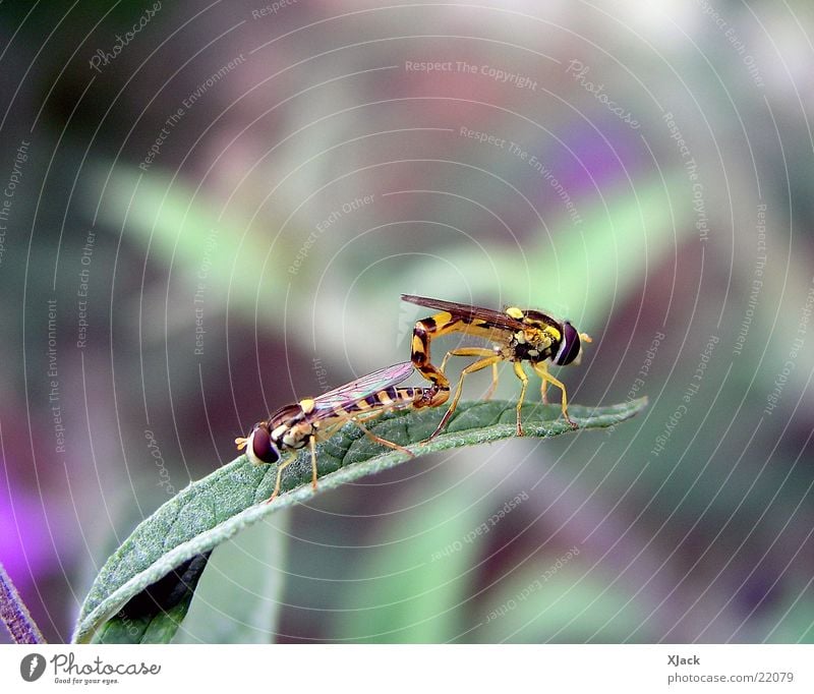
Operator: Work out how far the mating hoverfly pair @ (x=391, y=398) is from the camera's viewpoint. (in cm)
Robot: 4.6
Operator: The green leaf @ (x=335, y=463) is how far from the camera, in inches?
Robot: 1.7
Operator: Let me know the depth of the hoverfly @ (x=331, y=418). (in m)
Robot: 0.046
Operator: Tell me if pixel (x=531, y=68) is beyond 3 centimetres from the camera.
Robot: Yes.
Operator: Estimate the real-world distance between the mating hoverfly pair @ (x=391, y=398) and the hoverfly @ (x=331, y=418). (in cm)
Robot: 0.3
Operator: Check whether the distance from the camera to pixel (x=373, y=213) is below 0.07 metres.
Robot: Yes.
